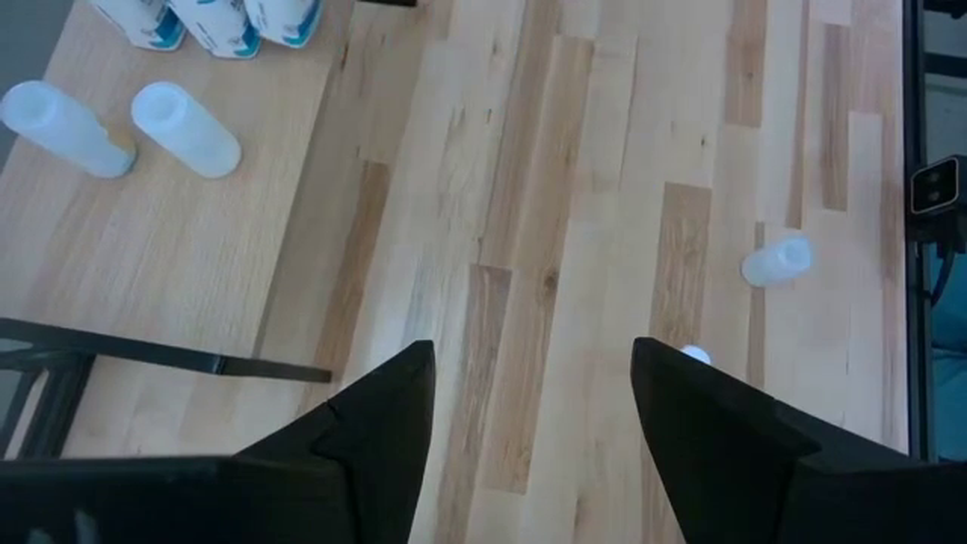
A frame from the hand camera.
[INFO] gripper-frame in-plane gripper move to the white bottle @ (46,115): Left: 25.2 cm; up: 4.8 cm.
[INFO] the white bottle @ (46,115) distance along gripper axis: 18.1 cm.
